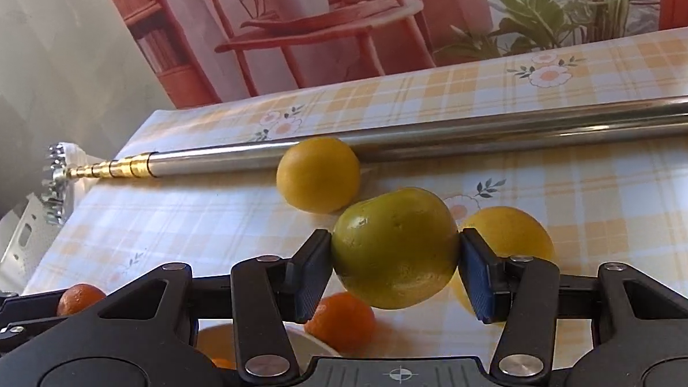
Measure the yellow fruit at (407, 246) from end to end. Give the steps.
Actual span ≈ 4.1 cm
Edges: (335, 271), (457, 229)
Span in pixels = √((457 - 335)² + (271 - 229)²) = 129 px
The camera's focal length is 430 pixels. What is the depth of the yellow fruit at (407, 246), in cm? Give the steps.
Distance = focal length · actual span / span in pixels = 430 · 4.1 / 129 = 13.7 cm
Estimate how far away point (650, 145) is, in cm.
26.3
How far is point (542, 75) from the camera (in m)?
0.374
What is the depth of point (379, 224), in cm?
13.0
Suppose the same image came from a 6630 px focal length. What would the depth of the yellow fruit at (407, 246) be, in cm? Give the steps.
Distance = focal length · actual span / span in pixels = 6630 · 4.1 / 129 = 210.7 cm
